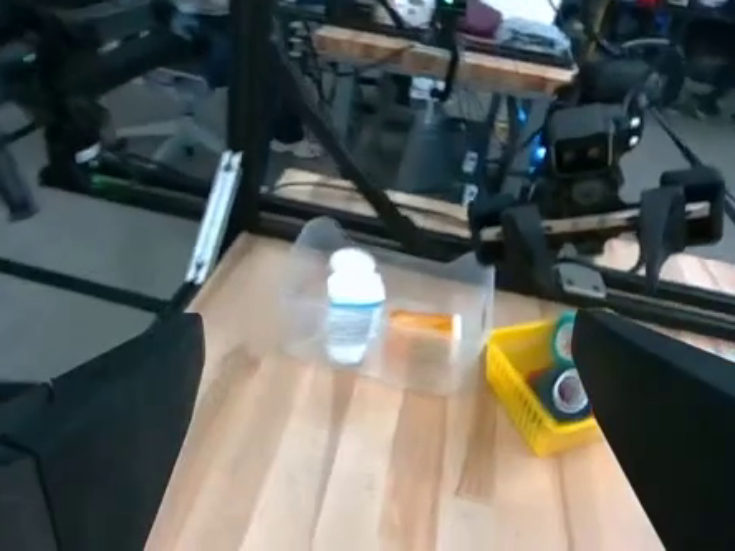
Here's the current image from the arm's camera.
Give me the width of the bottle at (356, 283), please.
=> About 0.047 m.
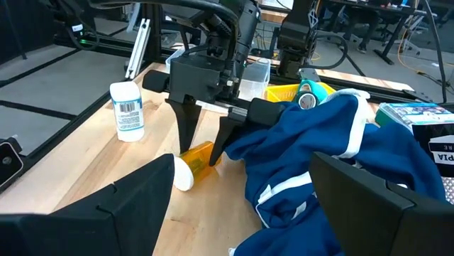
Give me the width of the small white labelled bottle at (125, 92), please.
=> About 0.037 m.
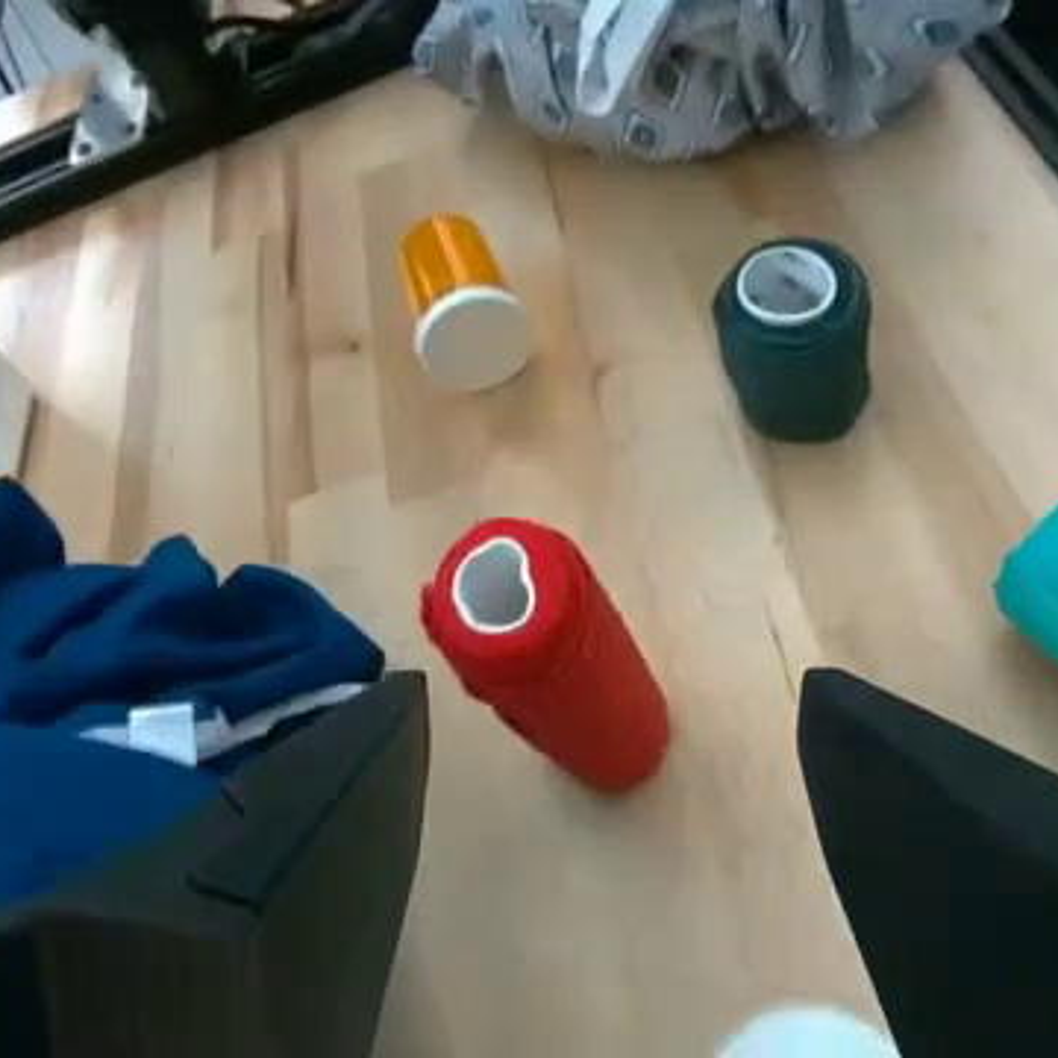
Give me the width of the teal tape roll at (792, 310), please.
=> About 0.044 m.
